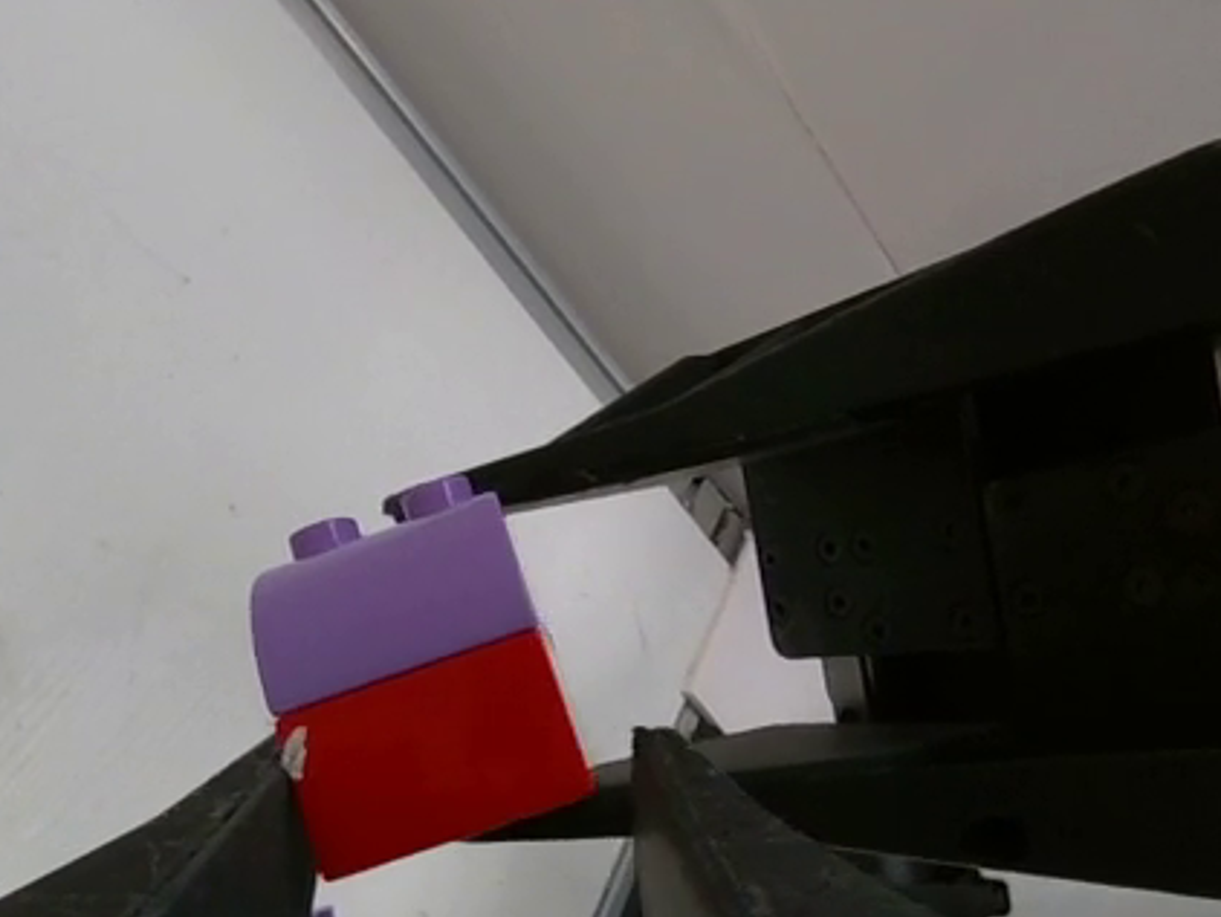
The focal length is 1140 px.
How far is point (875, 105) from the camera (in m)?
0.563
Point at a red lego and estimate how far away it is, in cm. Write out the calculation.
Location: (458, 747)
Endpoints: (405, 675), (460, 836)
Apparent size = sqrt((460 - 405)^2 + (836 - 675)^2) = 170 px
Physical size: about 2.1 cm
Distance from the camera = focal length * physical size / apparent size = 1140 * 2.1 / 170 = 14.1 cm
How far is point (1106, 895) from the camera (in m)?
0.407
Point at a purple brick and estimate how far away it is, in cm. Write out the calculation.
Location: (374, 608)
Endpoints: (252, 635), (509, 546)
Apparent size = sqrt((509 - 252)^2 + (635 - 546)^2) = 272 px
Physical size: about 3.3 cm
Distance from the camera = focal length * physical size / apparent size = 1140 * 3.3 / 272 = 13.8 cm
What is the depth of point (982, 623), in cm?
18.1
